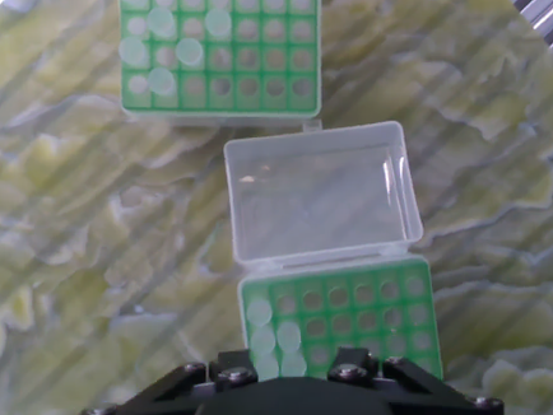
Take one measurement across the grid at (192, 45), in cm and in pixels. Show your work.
Physical size ≈ 11.9 cm
Opposite edges: (120, 45), (317, 45)
Apparent size = 317 − 120 = 197 px
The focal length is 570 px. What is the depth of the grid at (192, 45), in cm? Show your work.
Distance from the camera = focal length × physical size ÷ apparent size = 570 × 11.9 ÷ 197 = 34.4 cm
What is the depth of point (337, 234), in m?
0.498
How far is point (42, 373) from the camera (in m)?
0.493
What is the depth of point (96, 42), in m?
0.484
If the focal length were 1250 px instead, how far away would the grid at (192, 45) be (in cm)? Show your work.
Distance from the camera = focal length × physical size ÷ apparent size = 1250 × 11.9 ÷ 197 = 75.5 cm
